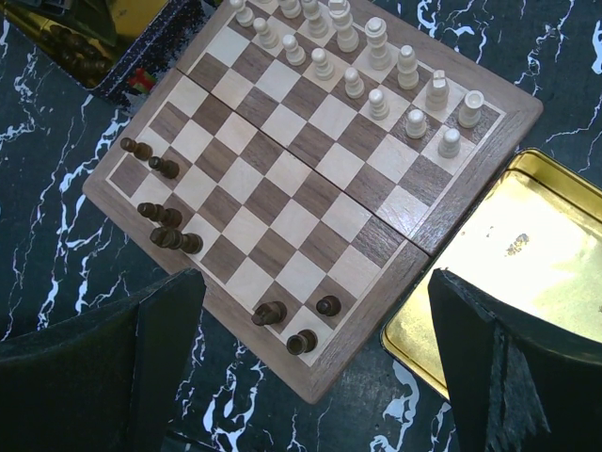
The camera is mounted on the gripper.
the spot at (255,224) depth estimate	33.7 cm.
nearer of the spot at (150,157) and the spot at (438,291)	The spot at (438,291).
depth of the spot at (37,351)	7.5 cm.
